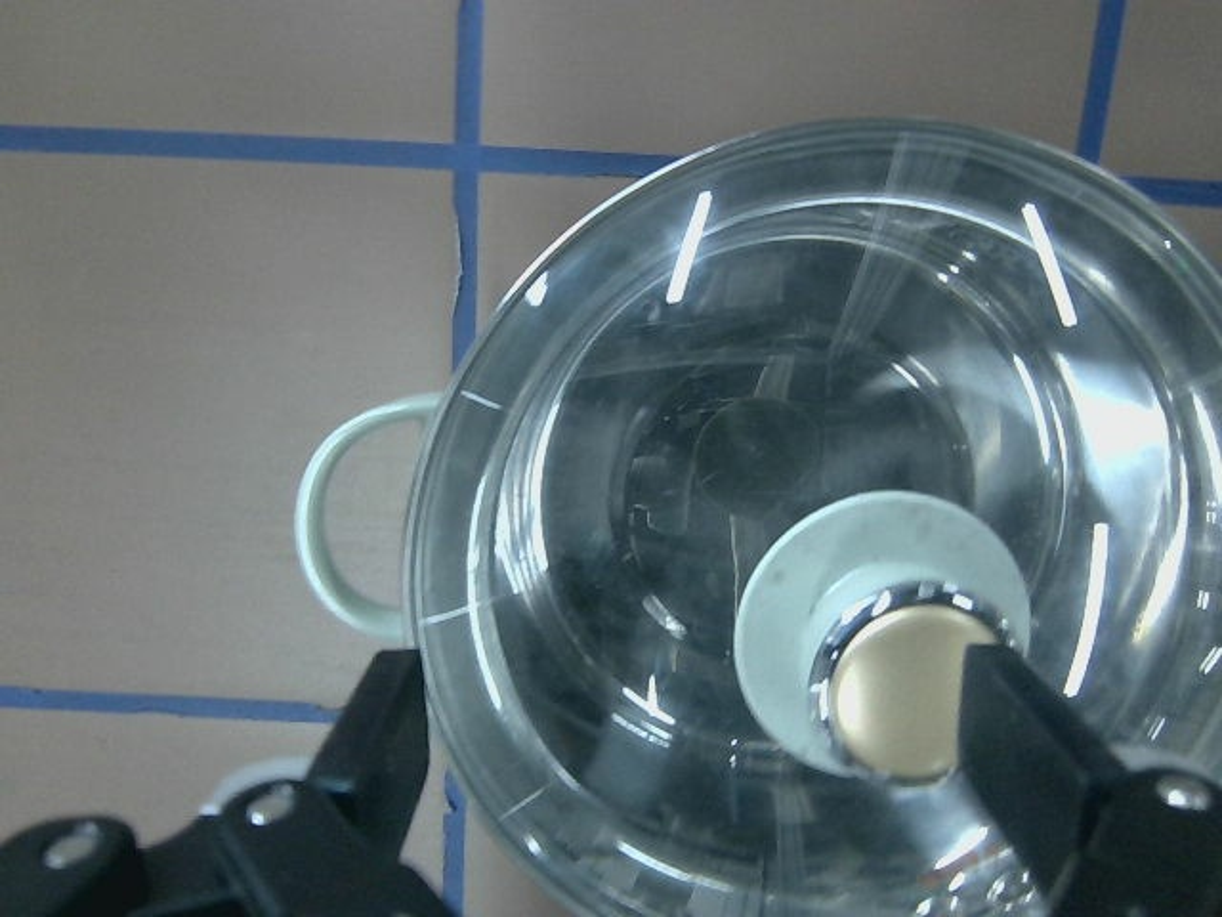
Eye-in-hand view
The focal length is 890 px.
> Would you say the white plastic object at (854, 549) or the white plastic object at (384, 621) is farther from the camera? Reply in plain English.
Between the white plastic object at (384, 621) and the white plastic object at (854, 549), the one that lies farther from the camera is the white plastic object at (384, 621).
